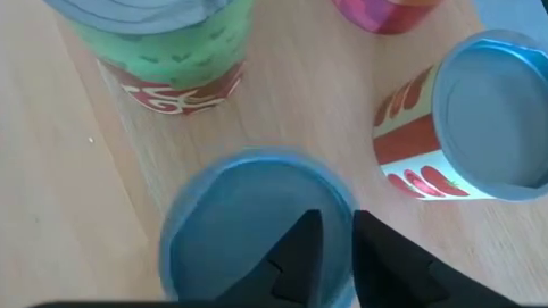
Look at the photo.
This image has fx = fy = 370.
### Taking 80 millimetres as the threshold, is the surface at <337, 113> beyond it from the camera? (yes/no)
Yes

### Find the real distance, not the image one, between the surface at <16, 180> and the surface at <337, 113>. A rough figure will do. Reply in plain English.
They're about 261 millimetres apart.

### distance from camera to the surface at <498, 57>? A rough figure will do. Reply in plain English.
142 millimetres, roughly.

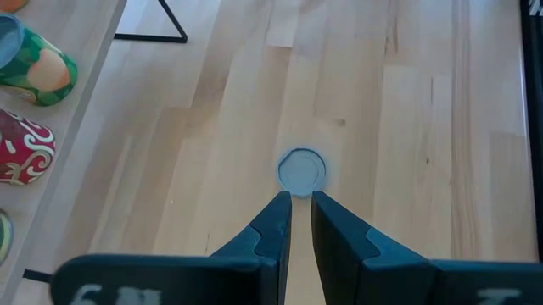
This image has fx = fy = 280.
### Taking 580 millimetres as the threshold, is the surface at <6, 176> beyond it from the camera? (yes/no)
No

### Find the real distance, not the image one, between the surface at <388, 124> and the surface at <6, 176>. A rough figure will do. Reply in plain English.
They're about 423 millimetres apart.

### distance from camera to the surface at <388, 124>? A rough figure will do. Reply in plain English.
382 millimetres, roughly.

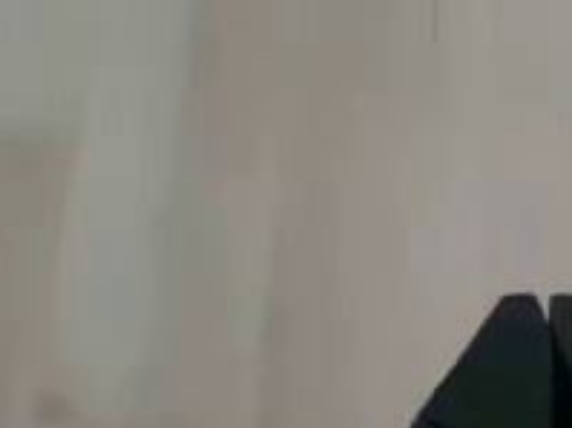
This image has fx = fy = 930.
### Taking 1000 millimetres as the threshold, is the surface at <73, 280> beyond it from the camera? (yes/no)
No

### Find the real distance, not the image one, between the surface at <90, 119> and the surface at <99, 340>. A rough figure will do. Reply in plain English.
They're about 102 millimetres apart.

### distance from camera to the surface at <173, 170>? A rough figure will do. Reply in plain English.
433 millimetres, roughly.

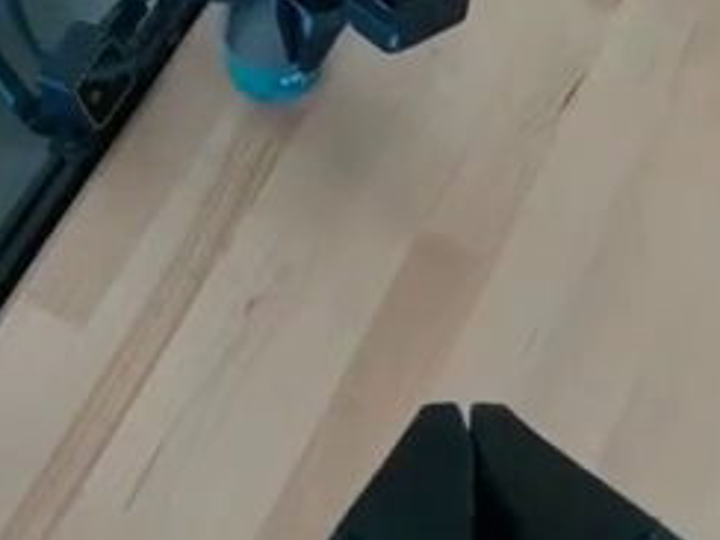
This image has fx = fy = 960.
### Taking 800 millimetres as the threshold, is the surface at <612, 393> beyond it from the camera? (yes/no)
No

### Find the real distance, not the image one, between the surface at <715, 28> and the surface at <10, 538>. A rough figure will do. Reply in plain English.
They're about 511 millimetres apart.

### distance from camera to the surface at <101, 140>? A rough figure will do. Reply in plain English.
575 millimetres, roughly.

